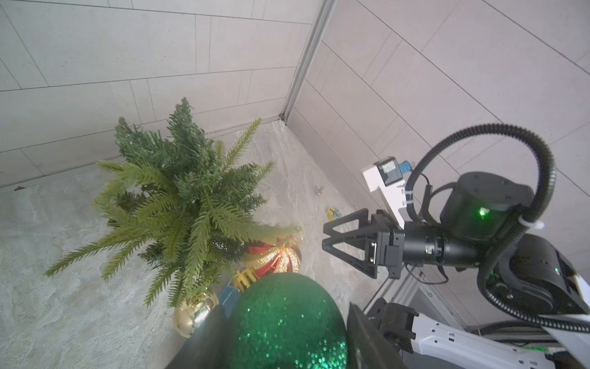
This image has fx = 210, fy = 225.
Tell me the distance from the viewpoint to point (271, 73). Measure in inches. 28.1 in.
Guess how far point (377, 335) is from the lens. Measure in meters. Looks like 0.071 m.
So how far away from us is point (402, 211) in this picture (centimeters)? 29.6 cm.
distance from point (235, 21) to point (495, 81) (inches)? It's about 24.9 in.
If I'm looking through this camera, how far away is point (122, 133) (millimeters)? That's 201 mm.
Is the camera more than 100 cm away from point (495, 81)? nope
